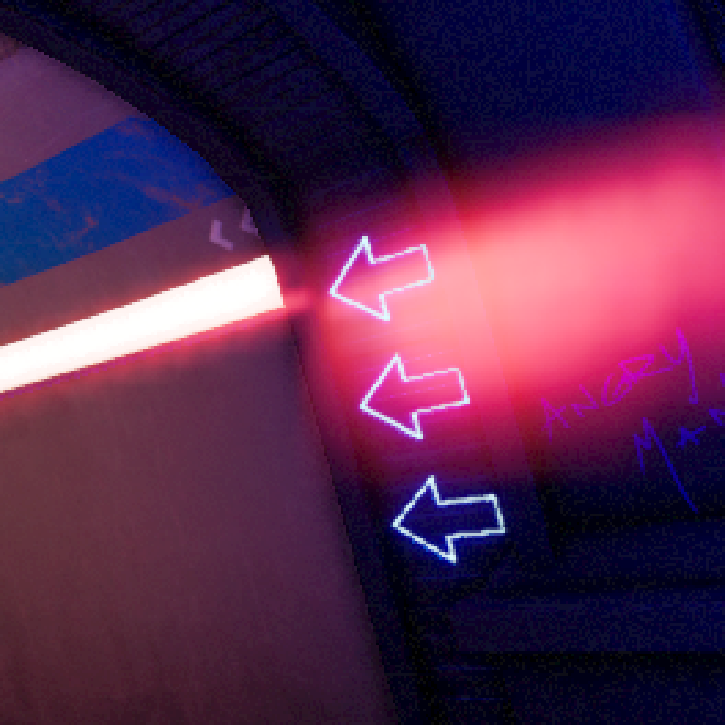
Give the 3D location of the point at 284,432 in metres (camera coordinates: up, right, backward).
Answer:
(-0.90, -1.09, -11.89)

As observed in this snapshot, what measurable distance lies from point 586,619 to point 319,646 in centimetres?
458

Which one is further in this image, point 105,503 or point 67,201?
point 105,503

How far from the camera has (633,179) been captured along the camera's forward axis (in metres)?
8.46

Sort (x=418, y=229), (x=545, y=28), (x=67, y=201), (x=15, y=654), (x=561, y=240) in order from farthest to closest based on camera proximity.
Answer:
1. (x=15, y=654)
2. (x=67, y=201)
3. (x=418, y=229)
4. (x=561, y=240)
5. (x=545, y=28)

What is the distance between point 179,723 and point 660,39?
11528 mm

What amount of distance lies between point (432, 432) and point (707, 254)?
3.51m

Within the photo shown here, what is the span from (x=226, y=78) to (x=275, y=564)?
6.67 meters

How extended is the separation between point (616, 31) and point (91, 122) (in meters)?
5.94

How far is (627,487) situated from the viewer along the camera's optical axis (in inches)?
358

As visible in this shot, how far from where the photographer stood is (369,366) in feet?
34.0

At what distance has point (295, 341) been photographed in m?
10.6

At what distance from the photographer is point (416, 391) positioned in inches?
398

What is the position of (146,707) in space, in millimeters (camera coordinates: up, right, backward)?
(-5273, -3386, -13852)

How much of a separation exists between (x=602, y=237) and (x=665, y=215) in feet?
2.05

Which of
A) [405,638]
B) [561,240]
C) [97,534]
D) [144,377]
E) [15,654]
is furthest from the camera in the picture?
[15,654]

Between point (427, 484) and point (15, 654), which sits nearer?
point (427, 484)

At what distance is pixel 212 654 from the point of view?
13.2 meters

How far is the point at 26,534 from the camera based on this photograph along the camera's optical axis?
1439 centimetres

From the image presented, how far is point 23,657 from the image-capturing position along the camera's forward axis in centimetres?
1476

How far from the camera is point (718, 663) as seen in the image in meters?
8.52

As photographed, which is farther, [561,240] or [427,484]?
[427,484]

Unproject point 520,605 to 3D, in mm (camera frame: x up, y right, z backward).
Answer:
(-2426, 1570, -9240)
